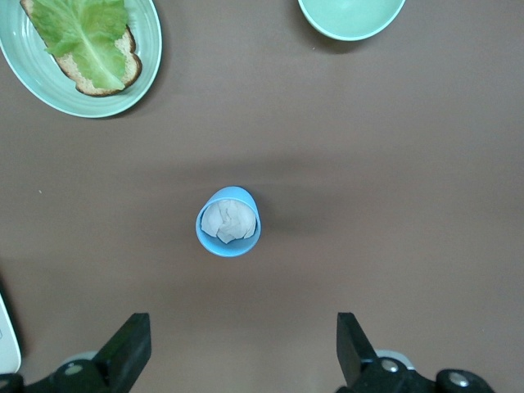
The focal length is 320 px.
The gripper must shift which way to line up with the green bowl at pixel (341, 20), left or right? right
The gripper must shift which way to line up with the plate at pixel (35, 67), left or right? left
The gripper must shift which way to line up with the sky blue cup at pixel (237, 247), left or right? left
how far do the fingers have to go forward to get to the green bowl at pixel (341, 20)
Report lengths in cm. 26.2 centimeters
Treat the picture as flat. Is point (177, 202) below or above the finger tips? above
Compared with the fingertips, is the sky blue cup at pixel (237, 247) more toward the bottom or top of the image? top
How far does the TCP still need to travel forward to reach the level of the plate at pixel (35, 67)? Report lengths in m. 0.265 meters
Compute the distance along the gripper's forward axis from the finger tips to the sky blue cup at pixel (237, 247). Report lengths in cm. 25.4 centimeters
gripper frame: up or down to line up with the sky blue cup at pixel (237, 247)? down
